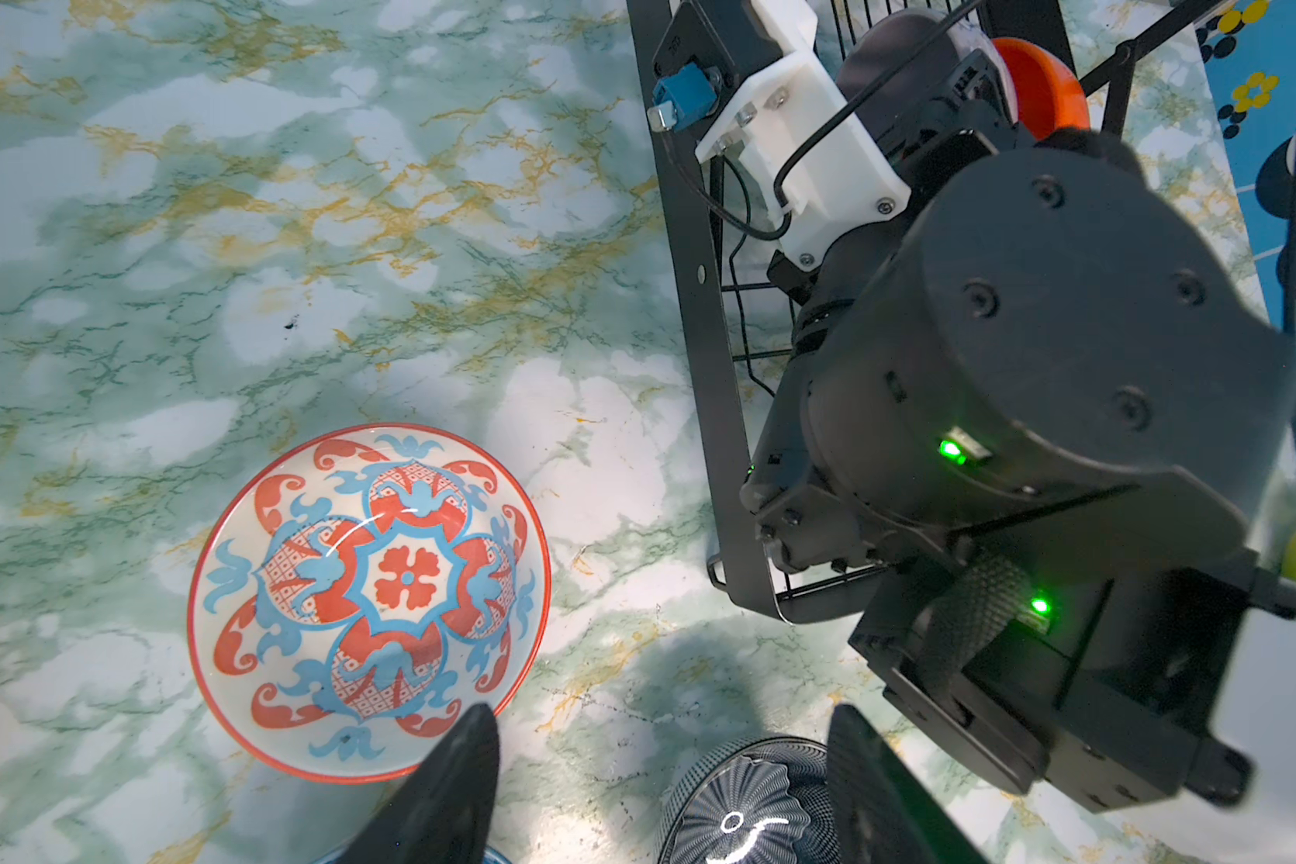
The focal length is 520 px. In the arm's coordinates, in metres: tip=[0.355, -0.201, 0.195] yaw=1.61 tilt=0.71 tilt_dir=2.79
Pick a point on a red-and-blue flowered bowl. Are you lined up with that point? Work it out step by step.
Red-and-blue flowered bowl: pixel (370, 601)
Spot straight below the gripper: (553, 626)
Offset right in the picture ≈ -0.077 m
Offset up in the picture ≈ 0.007 m
Picture right, in the arm's axes = (cos(yaw), sin(yaw)) = (cos(1.61), sin(1.61)) = (-0.039, 0.999)
Picture up, in the arm's axes = (-sin(yaw), cos(yaw)) = (-0.999, -0.039)
Move = offset right × picture right + offset up × picture up = -0.077 × (-0.039, 0.999) + 0.007 × (-0.999, -0.039) = (-0.004, -0.077) m
Goal = tip + move = (0.355, -0.201) + (-0.004, -0.077) = (0.351, -0.278) m
Distance to move = √((-0.004)² + (-0.077)²) = 0.077 m
Lined up (within 0.02 m)? 0.077 ≥ 0.02, so no
